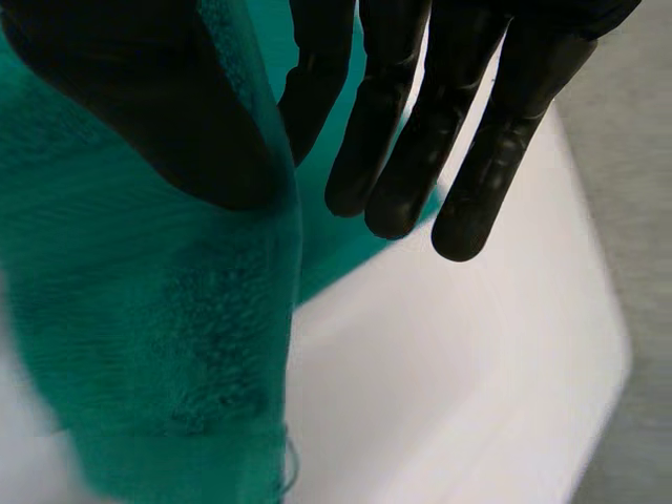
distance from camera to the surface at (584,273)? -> It's 52.4 centimetres away.
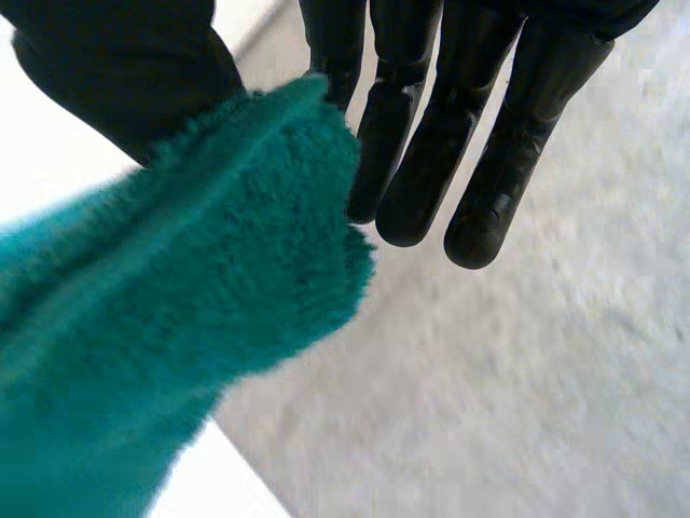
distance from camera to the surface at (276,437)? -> It's 71.4 centimetres away.
